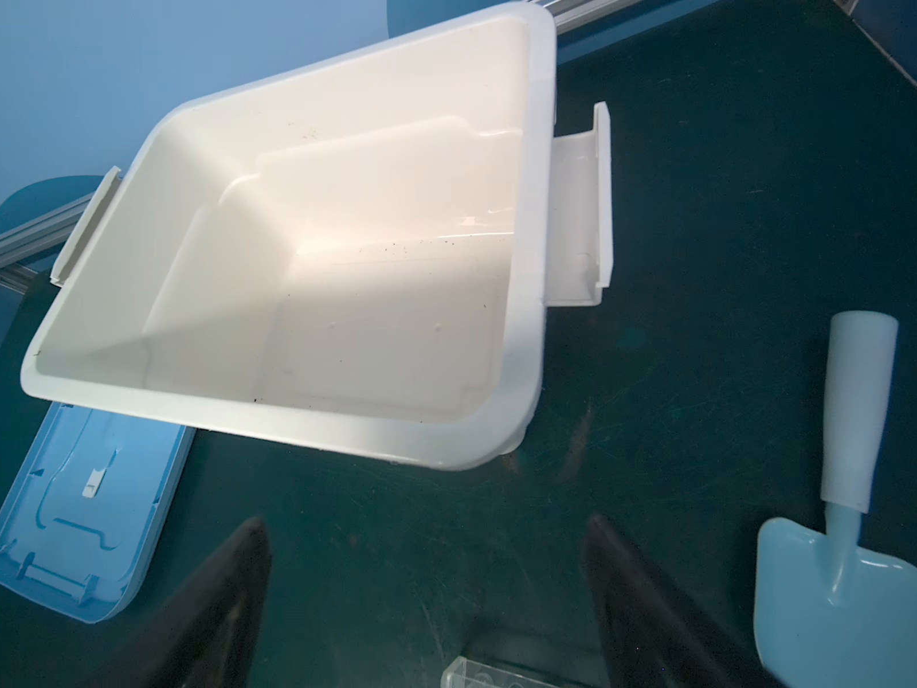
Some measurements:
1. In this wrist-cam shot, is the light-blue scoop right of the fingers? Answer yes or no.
yes
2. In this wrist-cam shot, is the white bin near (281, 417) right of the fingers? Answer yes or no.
no
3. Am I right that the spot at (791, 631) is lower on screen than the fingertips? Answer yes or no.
Yes.
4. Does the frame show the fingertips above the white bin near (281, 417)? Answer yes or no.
No.
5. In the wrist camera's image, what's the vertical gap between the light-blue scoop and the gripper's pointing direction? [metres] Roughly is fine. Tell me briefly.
Go 0.12 m down.
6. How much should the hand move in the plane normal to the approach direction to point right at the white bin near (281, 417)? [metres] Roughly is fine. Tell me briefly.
Move 0.06 m left and 0.02 m down.
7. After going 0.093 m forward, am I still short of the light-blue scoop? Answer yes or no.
no
